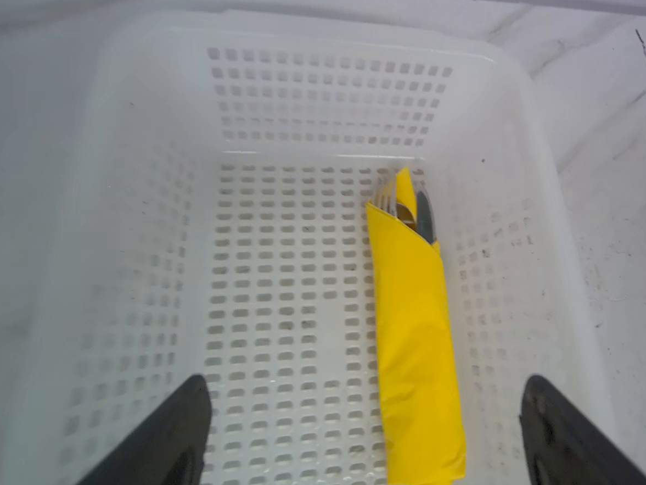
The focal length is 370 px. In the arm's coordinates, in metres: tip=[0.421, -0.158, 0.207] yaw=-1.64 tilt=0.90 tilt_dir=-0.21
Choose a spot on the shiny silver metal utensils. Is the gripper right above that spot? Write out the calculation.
Shiny silver metal utensils: at (423, 219)
Where the gripper would land: (319, 380)
Gap right in the image ≈ 0.078 m
Gap up in the image ≈ 0.112 m
Image right, in the arm's axes = (cos(yaw), sin(yaw)) = (cos(-1.64), sin(-1.64)) = (-0.069, -0.998)
Image up, in the arm's axes = (-sin(yaw), cos(yaw)) = (0.998, -0.069)
Move = gap right × image right + gap up × image up = 0.078 × (-0.069, -0.998) + 0.112 × (0.998, -0.069) = (0.106, -0.086) m
Target = tip + move = (0.421, -0.158) + (0.106, -0.086) = (0.527, -0.244) m
Length of the move = √(0.106² + (-0.086)²) = 0.136 m
Lined up (within 0.02 m)? 0.136 ≥ 0.02, so no
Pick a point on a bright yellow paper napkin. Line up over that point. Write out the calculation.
Bright yellow paper napkin: at (416, 348)
Where the gripper would land: (319, 380)
Gap right in the image ≈ 0.066 m
Gap up in the image ≈ 0.020 m
Image right, in the arm's axes = (cos(yaw), sin(yaw)) = (cos(-1.64), sin(-1.64)) = (-0.069, -0.998)
Image up, in the arm's axes = (-sin(yaw), cos(yaw)) = (0.998, -0.069)
Move = gap right × image right + gap up × image up = 0.066 × (-0.069, -0.998) + 0.020 × (0.998, -0.069) = (0.015, -0.067) m
Target = tip + move = (0.421, -0.158) + (0.015, -0.067) = (0.436, -0.225) m
Length of the move = √(0.015² + (-0.067)²) = 0.069 m
Lined up before the move (within 0.02 m)? 0.069 ≥ 0.02, so no
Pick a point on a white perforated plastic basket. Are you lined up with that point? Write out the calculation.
White perforated plastic basket: at (326, 101)
Where the gripper would land: (319, 380)
Gap right in the image ≈ -0.008 m
Gap up in the image ≈ 0.174 m
Image right, in the arm's axes = (cos(yaw), sin(yaw)) = (cos(-1.64), sin(-1.64)) = (-0.069, -0.998)
Image up, in the arm's axes = (-sin(yaw), cos(yaw)) = (0.998, -0.069)
Move = gap right × image right + gap up × image up = -0.008 × (-0.069, -0.998) + 0.174 × (0.998, -0.069) = (0.174, -0.004) m
Target = tip + move = (0.421, -0.158) + (0.174, -0.004) = (0.595, -0.162) m
Length of the move = √(0.174² + (-0.004)²) = 0.174 m
Lined up (within 0.02 m)? 0.174 ≥ 0.02, so no
